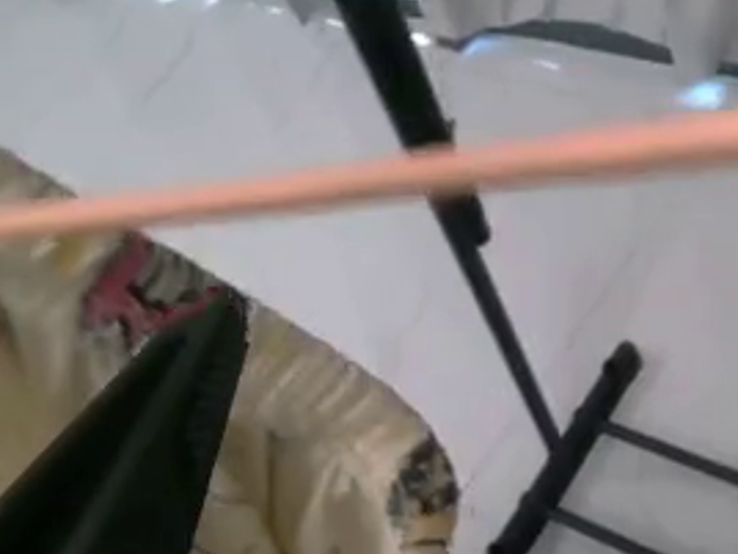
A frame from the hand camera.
Input: Which has more distance from the camera: the surface at 111,78 or the surface at 568,39?
Output: The surface at 111,78.
Input: What distance separates the surface at 23,4 from the camera (feet)? No need to be exact.
Output: 9ft.
Input: Which is the more distant of the surface at 574,541 and the surface at 1,119?
Output: The surface at 1,119.
Input: distance from camera to the surface at 370,254 (feet)? No need to be exact.
Output: 5ft.
Input: How far away does the surface at 620,439 sit from the point where this was shot (feet)? No need to be exact.
Output: 4ft.
Input: Give me the direct distance from the surface at 1,119 to the surface at 370,254. I need it in feet. No need to be exact.
Output: 4ft.
Input: Measure the straight-line distance from the surface at 568,39 to the surface at 23,4. I need it in feet. No need to be exact.
Output: 6ft.
Input: Find the real distance, not the image one, between the surface at 111,78 and the surface at 620,439. I need it in feet. No need to be exact.
Output: 5ft.
